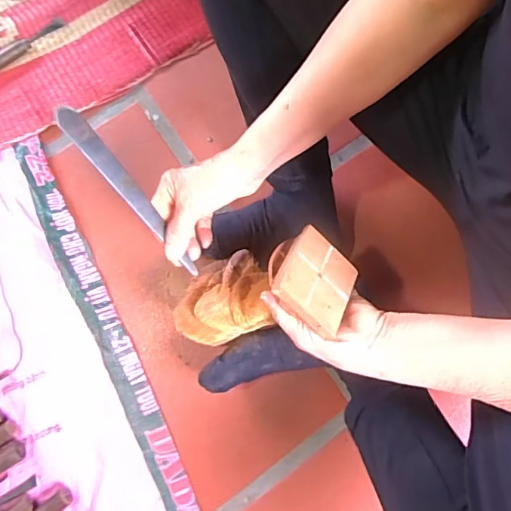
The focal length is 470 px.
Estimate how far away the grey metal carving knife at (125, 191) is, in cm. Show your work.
Edges: (56, 110), (197, 269)
Actual size across the line of sight ≈ 19.9 cm
Size in pixels = √((197 − 56)² + (269 − 110)²) = 213 px
Depth = focal length × actual size ÷ size in pixels = 470 × 19.9 ÷ 213 = 43.9 cm
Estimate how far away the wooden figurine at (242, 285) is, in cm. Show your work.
Edges: (179, 301), (353, 291)
Actual size across the line of sight ≈ 17.6 cm
Size in pixels = √((353 − 179)² + (301 − 291)²) = 174 px
Depth = focal length × actual size ÷ size in pixels = 470 × 17.6 ÷ 174 = 47.5 cm
